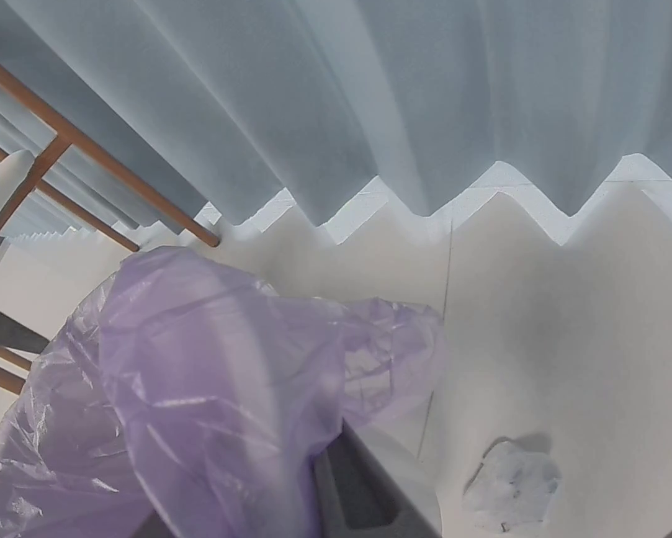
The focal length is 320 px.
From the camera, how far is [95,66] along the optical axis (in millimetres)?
321

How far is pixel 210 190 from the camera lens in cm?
55.9

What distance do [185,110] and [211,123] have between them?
1.97 inches

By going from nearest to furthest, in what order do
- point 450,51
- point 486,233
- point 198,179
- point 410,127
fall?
point 450,51, point 410,127, point 486,233, point 198,179

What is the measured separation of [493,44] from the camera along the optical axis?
0.294 m

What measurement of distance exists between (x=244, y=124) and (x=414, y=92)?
20.7cm

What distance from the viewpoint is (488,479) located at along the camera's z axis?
288 mm

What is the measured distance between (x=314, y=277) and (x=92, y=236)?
3.368ft

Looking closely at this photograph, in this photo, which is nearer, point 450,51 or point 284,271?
point 450,51

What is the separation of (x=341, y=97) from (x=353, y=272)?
0.259 m

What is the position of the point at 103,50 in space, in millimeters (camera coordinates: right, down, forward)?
(-320, -308, 313)

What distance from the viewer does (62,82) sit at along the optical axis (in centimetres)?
38.1

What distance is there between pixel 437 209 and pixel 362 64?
0.235 metres

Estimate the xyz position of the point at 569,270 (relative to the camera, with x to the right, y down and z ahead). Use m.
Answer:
(0.298, 0.006, 0.369)

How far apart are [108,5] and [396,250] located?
21.84 inches

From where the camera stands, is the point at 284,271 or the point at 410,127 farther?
the point at 284,271

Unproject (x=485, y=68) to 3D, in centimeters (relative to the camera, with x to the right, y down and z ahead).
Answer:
(17.9, -22.2, 31.4)

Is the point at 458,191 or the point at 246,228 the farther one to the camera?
the point at 246,228

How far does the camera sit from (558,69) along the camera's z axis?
258mm

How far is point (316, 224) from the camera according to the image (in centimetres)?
54.3

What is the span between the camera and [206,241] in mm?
664

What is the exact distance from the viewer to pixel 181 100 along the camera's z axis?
1.390ft

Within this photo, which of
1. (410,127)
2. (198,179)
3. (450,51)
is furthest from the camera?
(198,179)
